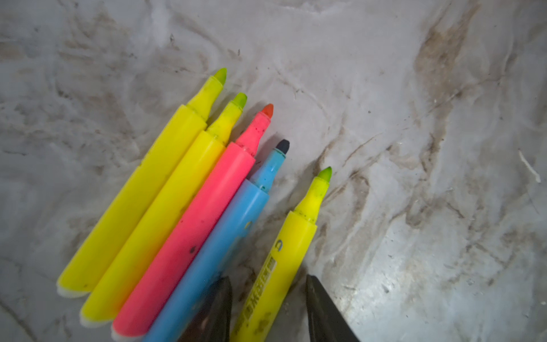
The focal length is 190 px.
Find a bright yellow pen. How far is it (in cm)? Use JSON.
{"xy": [128, 267], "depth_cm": 8.7}
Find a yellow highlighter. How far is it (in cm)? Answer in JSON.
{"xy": [285, 257], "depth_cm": 8.5}
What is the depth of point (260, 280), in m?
0.088
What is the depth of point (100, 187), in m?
0.102
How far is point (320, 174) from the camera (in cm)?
9.4
